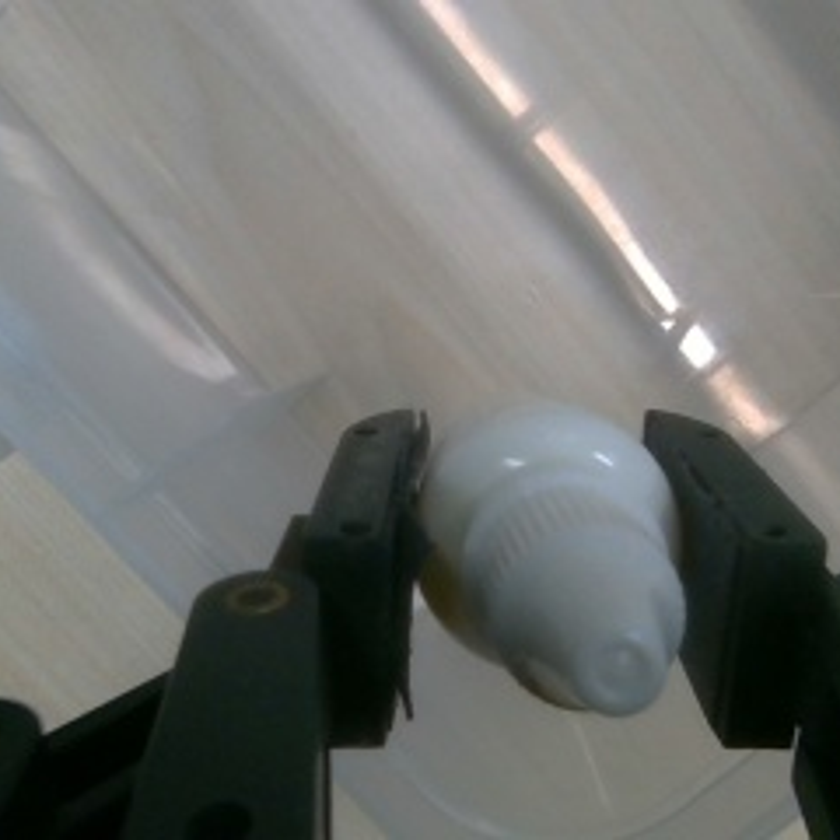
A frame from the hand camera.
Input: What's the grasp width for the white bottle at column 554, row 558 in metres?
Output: 0.028 m
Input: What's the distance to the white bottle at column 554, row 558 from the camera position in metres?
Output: 0.073 m
